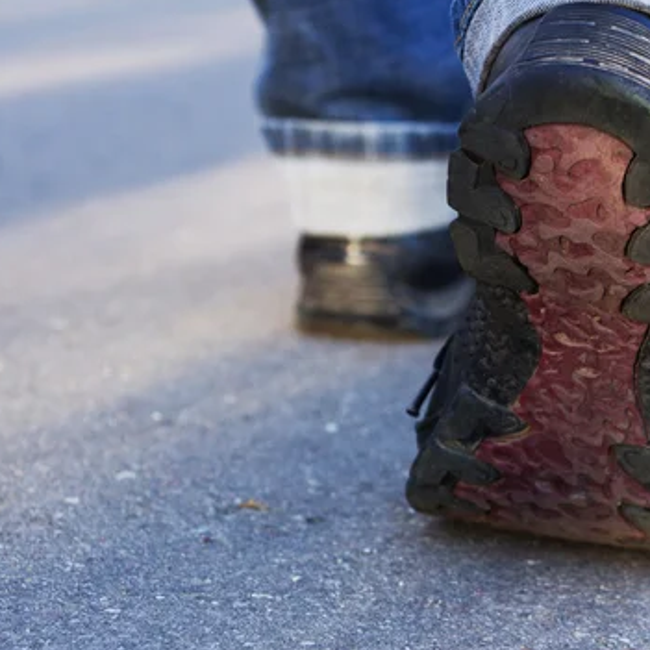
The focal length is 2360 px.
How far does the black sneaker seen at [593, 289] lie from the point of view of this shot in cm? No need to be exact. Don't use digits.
Eighty-six centimetres.
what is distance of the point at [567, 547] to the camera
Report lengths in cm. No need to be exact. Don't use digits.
Ninety-five centimetres.
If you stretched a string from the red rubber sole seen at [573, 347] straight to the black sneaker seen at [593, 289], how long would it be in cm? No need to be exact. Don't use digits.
Three centimetres.
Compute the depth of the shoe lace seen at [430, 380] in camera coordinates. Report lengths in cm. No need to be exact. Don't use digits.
Ninety-seven centimetres.
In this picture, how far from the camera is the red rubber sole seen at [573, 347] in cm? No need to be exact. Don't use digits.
Eighty-nine centimetres.
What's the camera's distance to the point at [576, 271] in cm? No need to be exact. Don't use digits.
Eighty-six centimetres.
